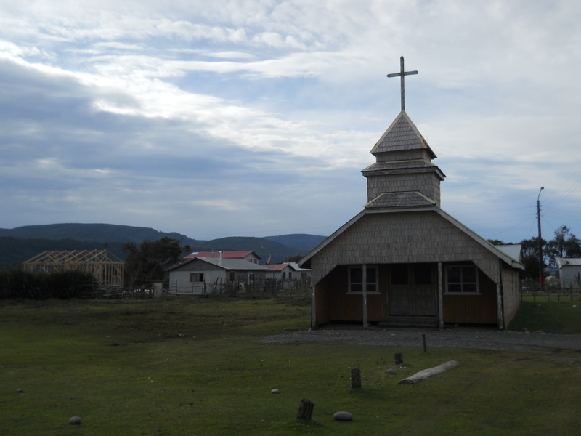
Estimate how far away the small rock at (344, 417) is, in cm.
917.8
